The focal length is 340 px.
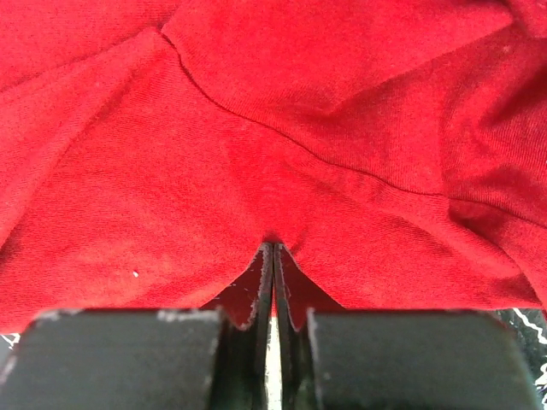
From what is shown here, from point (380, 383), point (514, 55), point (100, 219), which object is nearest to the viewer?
point (380, 383)

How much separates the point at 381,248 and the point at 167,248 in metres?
0.096

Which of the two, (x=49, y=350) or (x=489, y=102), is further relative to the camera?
(x=489, y=102)

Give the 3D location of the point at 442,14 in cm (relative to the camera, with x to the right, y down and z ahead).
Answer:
(5.7, -6.6, 11.3)

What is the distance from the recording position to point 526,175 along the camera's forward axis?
0.127 metres

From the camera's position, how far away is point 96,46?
0.123 meters

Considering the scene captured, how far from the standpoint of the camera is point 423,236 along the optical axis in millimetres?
144

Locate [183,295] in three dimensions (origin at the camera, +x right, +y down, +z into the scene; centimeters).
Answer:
(-4.6, 4.2, 16.3)

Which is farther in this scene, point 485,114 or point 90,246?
point 90,246

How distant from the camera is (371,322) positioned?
0.033 metres

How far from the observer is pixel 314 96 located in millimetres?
126

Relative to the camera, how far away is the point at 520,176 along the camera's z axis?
0.128 metres

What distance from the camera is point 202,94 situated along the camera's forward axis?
0.131 metres

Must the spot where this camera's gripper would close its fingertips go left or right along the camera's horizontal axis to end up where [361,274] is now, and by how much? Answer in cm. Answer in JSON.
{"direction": "right", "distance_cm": 4.0}

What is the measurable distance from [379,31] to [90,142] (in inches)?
4.71

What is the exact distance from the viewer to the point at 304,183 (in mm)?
139

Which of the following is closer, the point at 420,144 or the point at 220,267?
the point at 420,144

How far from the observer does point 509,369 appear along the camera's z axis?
0.030 meters

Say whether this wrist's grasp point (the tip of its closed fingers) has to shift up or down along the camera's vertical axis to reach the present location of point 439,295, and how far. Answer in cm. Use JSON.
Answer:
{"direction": "down", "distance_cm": 2.0}

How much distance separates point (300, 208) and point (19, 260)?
136mm

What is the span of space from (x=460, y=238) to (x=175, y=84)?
0.130 m

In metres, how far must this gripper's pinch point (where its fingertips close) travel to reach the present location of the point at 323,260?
0.023

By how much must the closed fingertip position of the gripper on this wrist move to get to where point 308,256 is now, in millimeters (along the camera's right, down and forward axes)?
(16, 2, 1)

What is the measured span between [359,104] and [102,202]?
11.6 centimetres

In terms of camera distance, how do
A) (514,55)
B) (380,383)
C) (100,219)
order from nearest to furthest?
1. (380,383)
2. (514,55)
3. (100,219)

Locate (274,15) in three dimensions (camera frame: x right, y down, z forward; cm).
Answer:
(-0.1, -6.8, 11.8)
